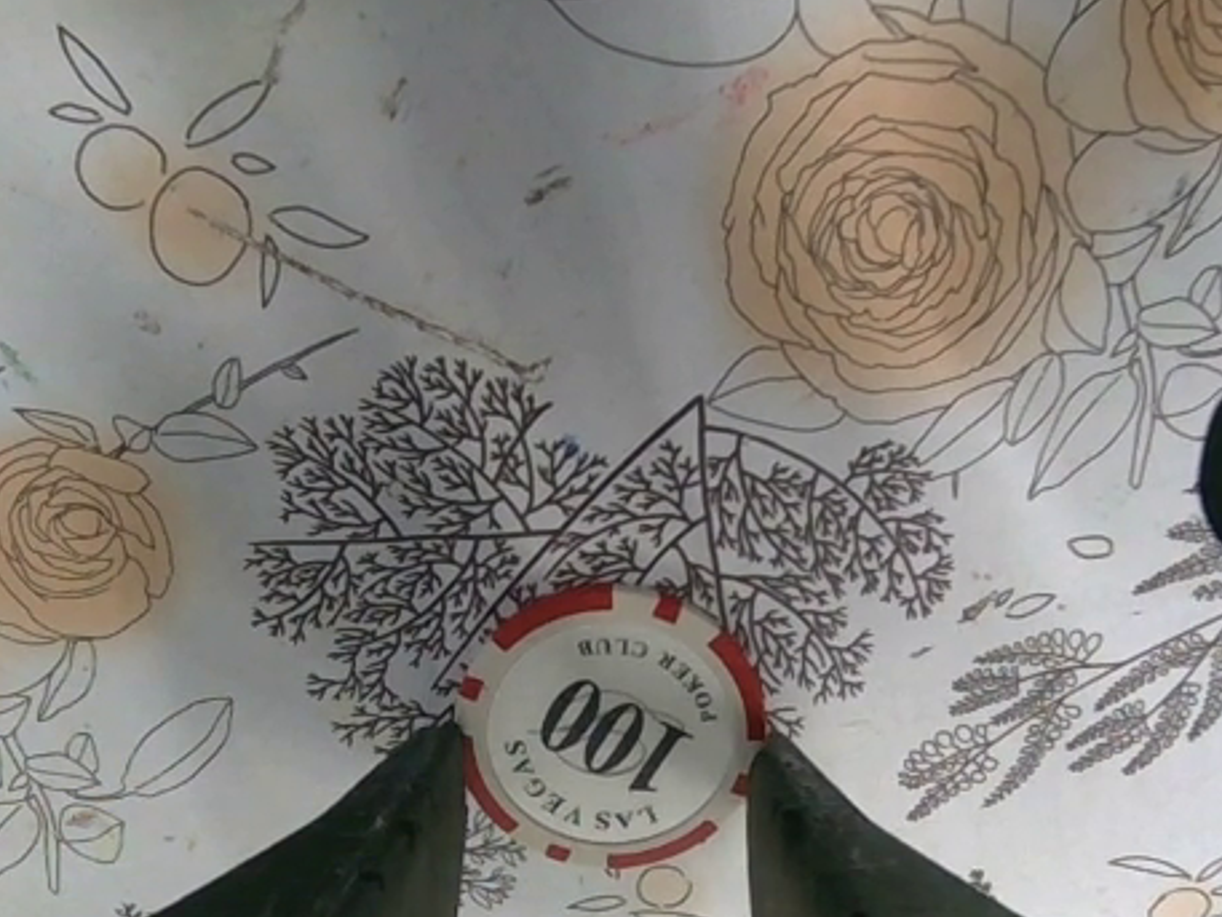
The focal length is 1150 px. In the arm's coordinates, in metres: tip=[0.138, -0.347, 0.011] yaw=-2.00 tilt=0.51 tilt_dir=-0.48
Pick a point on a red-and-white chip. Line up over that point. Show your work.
Red-and-white chip: pixel (608, 704)
Going straight down, the gripper lands at: (600, 751)
Gap right in the picture: about 0.001 m
Gap up in the picture: about 0.007 m
Picture right, in the arm's axes = (cos(yaw), sin(yaw)) = (cos(-2.00), sin(-2.00)) = (-0.416, -0.909)
Picture up, in the arm's axes = (-sin(yaw), cos(yaw)) = (0.909, -0.416)
Move = gap right * picture right + gap up * picture up = 0.001 * (-0.416, -0.909) + 0.007 * (0.909, -0.416) = (0.006, -0.004) m
Target = tip + move = (0.138, -0.347) + (0.006, -0.004) = (0.144, -0.351) m
Length of the move = sqrt(0.006^2 + (-0.004)^2) = 0.007 m
Lined up to begin with (within 0.02 m)? 0.007 < 0.02, so yes
